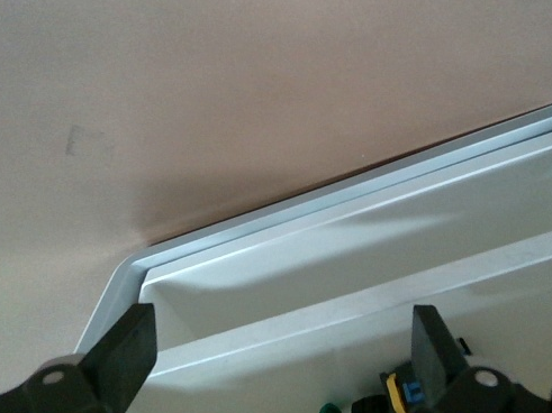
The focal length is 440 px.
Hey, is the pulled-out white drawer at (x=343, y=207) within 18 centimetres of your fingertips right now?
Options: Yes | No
Yes
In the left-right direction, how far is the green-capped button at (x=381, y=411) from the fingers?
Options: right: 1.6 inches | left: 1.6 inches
right: 1.6 inches
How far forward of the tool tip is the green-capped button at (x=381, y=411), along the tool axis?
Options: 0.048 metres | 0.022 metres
0.022 metres
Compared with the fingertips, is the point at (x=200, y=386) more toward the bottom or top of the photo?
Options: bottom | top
bottom
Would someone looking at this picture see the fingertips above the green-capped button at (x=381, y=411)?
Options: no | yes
yes
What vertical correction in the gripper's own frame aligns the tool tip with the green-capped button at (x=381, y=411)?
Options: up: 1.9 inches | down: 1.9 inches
down: 1.9 inches
